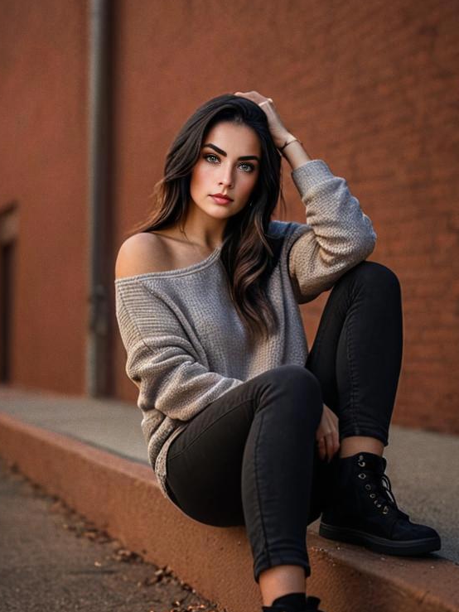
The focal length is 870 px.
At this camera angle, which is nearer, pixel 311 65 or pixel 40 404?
pixel 311 65

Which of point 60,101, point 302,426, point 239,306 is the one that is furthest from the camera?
point 60,101

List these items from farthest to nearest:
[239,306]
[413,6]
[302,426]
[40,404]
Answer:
[40,404] → [413,6] → [239,306] → [302,426]

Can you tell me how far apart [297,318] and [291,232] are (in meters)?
0.29

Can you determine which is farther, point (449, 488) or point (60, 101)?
point (60, 101)

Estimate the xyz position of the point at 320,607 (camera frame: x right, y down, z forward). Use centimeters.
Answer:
(22, 72, 205)

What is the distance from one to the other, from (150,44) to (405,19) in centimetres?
345

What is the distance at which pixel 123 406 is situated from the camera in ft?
23.3

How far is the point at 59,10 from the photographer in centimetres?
989

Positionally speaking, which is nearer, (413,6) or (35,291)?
(413,6)

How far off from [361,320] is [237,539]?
2.33 feet

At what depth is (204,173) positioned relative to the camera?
2.48 meters

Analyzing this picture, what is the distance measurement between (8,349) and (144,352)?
1119 cm

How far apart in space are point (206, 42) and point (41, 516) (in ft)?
13.5

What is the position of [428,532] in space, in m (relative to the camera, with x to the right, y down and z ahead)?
(0.45, 0.51, 1.96)

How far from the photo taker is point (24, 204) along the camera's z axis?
1136 cm

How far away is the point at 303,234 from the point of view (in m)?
2.55

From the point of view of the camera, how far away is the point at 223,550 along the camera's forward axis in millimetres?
2479

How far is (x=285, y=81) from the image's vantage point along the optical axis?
571 cm

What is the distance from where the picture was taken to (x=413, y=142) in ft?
15.5

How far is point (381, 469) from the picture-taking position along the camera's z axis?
2092mm

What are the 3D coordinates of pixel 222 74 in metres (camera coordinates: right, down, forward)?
(-0.05, -1.70, 6.52)

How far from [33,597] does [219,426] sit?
1.12 meters
